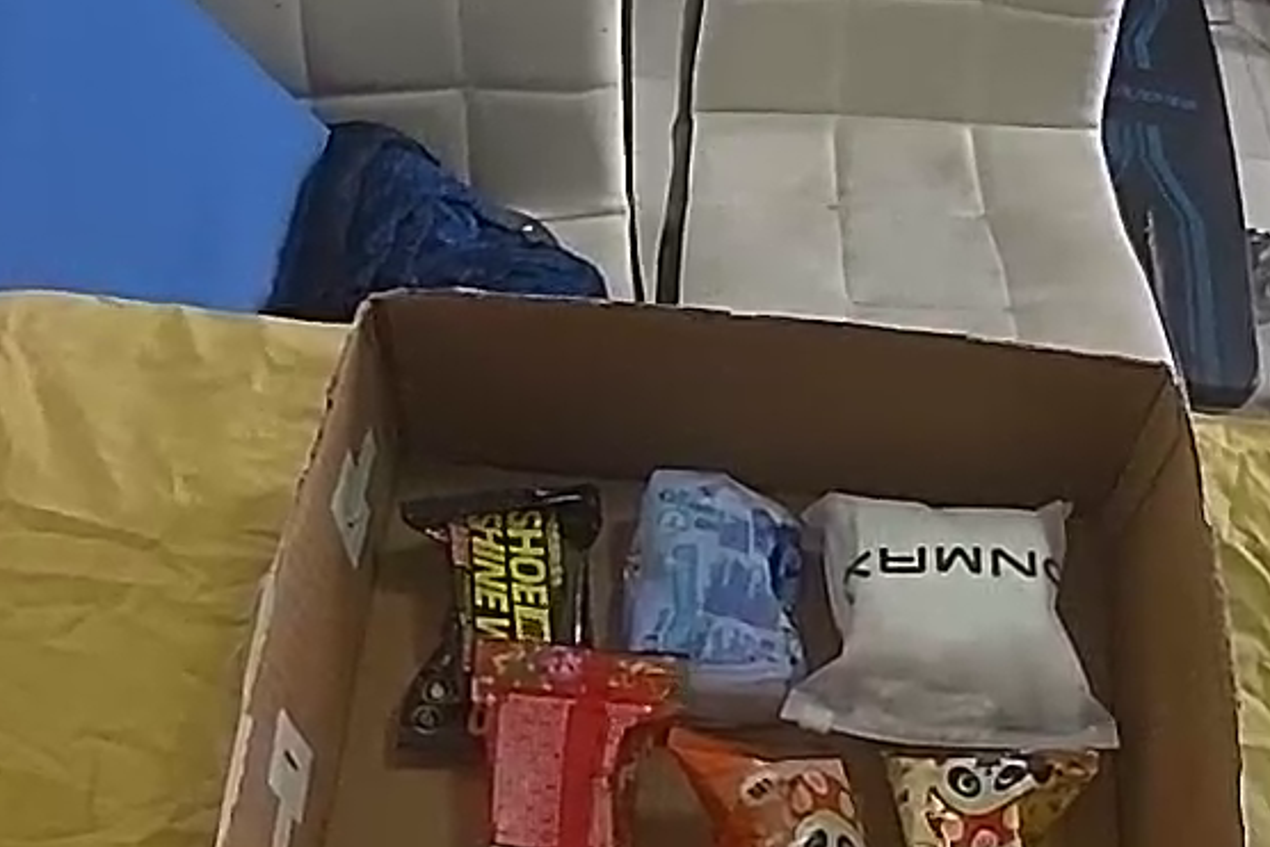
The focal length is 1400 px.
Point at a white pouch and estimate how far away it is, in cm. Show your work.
Pixel: (944, 615)
Opposite edges: (948, 752), (963, 508)
Size in pixels = sqrt((963 - 948)**2 + (752 - 508)**2) = 244 px
Real size ~ 9.6 cm
Distance from the camera = focal length * real size / size in pixels = 1400 * 9.6 / 244 = 55.1 cm
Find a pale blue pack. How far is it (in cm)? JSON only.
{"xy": [709, 574], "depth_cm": 55.3}
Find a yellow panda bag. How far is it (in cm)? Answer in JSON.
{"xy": [994, 843], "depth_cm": 49.8}
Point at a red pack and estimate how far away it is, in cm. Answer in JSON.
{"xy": [556, 791], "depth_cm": 49.9}
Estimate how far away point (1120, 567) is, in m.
0.59
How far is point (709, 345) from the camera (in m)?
0.55
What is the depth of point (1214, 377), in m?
1.57
